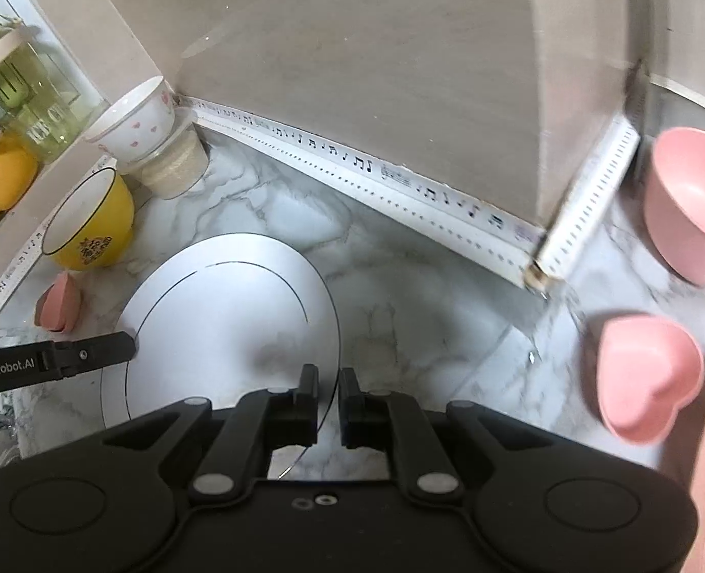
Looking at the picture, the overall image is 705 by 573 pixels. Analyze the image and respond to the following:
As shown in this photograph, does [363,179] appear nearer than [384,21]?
No

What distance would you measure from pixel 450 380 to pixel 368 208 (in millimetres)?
118

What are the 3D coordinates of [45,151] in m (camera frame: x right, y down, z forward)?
(-0.398, -0.178, 0.357)

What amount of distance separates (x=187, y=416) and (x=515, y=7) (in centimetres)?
14.5

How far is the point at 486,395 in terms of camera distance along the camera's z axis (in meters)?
0.201

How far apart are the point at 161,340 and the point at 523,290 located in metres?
0.202

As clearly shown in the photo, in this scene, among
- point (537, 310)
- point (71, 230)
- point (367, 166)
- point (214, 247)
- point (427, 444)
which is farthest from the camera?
point (71, 230)

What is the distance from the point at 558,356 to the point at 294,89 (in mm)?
231

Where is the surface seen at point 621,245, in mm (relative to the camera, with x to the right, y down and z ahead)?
(188, -28, 218)

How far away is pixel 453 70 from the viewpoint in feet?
0.416

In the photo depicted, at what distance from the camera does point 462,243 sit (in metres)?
0.193

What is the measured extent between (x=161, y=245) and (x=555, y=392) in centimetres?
38.1

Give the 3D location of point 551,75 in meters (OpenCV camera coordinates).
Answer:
(0.068, -0.070, 0.101)

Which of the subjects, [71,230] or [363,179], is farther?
[71,230]

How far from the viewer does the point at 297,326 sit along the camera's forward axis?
0.184 metres

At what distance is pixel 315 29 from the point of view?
158 millimetres

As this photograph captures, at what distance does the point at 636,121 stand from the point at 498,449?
259mm

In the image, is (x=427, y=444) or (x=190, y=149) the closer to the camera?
(x=427, y=444)

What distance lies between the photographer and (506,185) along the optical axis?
15.8 centimetres

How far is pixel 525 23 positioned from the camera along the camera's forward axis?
8.8 centimetres

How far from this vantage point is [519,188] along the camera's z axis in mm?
153

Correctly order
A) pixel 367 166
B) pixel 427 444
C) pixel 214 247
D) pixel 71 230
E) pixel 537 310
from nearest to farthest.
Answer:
pixel 427 444 → pixel 537 310 → pixel 214 247 → pixel 367 166 → pixel 71 230

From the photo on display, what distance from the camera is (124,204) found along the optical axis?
360 mm
